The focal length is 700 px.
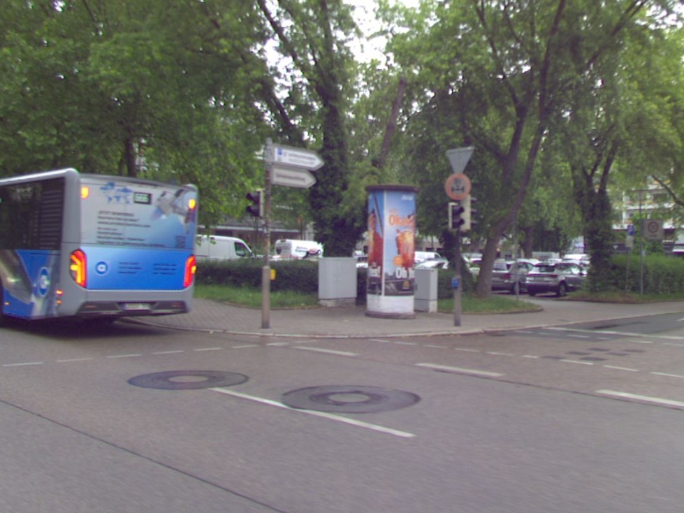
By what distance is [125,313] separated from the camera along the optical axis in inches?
490

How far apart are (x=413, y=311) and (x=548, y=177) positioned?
7.93 m

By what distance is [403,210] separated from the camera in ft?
56.1

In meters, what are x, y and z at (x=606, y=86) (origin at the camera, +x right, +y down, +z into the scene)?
(8.57, -5.35, 21.77)

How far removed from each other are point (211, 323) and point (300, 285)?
655 cm

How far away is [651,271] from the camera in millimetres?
30195

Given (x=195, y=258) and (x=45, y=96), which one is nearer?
(x=195, y=258)

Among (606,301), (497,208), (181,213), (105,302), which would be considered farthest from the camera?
(606,301)

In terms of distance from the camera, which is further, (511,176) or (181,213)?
(511,176)

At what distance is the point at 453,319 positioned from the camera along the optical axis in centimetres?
1828

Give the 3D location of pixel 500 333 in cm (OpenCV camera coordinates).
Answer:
(364, 169, 1573)

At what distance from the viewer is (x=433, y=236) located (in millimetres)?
23708

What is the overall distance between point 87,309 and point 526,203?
14766 millimetres

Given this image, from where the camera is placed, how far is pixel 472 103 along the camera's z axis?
22.1 m

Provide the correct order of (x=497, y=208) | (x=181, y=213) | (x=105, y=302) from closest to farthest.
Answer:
(x=105, y=302) → (x=181, y=213) → (x=497, y=208)

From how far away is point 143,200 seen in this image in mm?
12560

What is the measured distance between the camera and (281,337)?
1406 centimetres

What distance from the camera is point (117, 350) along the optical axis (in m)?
11.6

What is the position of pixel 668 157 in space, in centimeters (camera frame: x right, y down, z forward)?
(1353, -396, 2763)

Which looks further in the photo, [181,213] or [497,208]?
[497,208]

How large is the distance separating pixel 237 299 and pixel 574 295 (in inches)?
611

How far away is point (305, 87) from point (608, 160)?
1601 centimetres

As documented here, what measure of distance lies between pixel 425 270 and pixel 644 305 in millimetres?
12934
